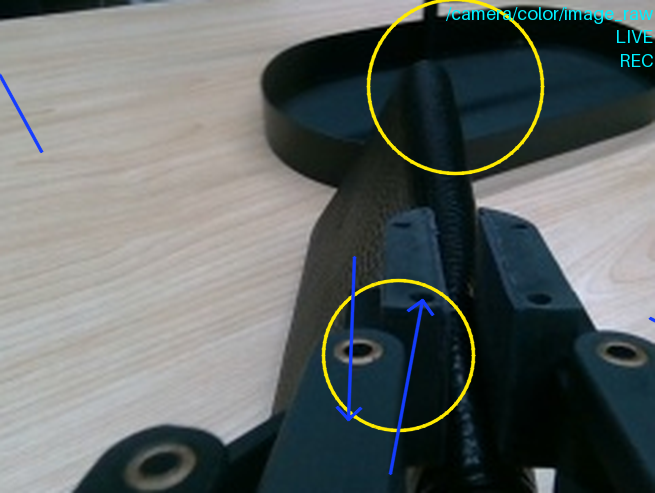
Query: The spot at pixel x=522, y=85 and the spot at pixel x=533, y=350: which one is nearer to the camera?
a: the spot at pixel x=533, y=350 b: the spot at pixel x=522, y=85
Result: a
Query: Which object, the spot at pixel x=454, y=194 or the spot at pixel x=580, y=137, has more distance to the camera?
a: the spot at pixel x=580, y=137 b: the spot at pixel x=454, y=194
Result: a
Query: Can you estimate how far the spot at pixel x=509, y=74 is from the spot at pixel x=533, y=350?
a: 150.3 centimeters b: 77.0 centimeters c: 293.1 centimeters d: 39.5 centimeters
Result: d
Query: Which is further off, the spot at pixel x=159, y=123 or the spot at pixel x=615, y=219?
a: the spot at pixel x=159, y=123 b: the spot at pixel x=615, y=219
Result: a
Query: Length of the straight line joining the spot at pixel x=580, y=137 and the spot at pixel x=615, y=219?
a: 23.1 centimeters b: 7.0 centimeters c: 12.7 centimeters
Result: b
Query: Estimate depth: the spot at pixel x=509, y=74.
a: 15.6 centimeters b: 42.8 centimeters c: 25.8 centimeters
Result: b
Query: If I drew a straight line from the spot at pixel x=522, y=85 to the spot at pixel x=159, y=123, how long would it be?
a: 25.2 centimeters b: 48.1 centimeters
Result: a
